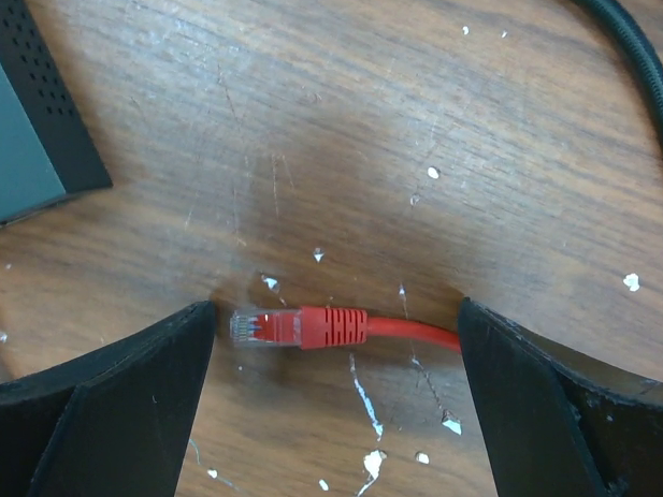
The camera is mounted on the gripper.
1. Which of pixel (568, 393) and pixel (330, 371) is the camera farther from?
pixel (330, 371)
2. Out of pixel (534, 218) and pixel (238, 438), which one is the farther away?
pixel (238, 438)
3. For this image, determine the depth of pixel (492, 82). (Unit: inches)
5.2
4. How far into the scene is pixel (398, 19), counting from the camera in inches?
5.1
